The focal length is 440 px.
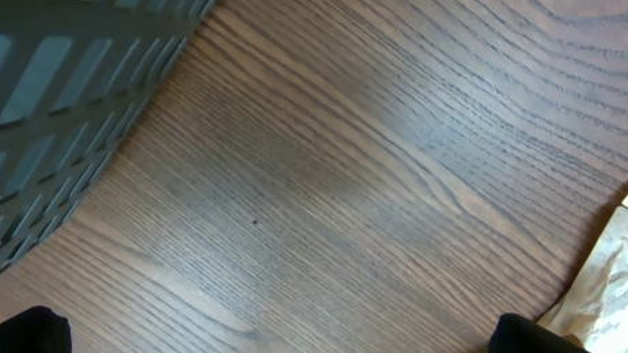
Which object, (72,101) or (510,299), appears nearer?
(72,101)

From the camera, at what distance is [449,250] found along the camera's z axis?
279 mm

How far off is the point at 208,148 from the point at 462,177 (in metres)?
0.154

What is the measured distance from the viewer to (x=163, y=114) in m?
0.270

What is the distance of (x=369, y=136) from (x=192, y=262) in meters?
0.144

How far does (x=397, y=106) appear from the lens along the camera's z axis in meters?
0.260

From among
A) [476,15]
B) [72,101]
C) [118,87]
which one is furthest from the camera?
[476,15]

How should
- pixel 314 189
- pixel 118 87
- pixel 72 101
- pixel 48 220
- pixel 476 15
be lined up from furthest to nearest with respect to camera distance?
pixel 314 189
pixel 476 15
pixel 48 220
pixel 118 87
pixel 72 101

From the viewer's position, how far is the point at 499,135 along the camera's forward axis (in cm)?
26.1

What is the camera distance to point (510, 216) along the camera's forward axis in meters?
0.272

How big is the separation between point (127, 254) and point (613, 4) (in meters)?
0.323

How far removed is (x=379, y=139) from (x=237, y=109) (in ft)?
0.287

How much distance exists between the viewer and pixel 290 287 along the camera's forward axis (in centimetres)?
29.2

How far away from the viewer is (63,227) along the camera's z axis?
11.53 inches

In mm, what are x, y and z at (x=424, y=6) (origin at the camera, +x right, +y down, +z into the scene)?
(60, -93, 246)

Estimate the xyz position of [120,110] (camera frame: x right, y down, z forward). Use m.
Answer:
(-0.097, -0.033, 0.213)

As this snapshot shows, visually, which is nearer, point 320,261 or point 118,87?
point 118,87

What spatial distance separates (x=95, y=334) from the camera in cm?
31.3

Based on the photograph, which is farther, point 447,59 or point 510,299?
point 510,299

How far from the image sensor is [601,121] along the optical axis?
10.07 inches

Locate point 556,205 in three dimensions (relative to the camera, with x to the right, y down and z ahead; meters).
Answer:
(0.140, 0.017, 0.269)

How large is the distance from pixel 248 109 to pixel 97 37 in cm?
13.8

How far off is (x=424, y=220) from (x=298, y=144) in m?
0.090
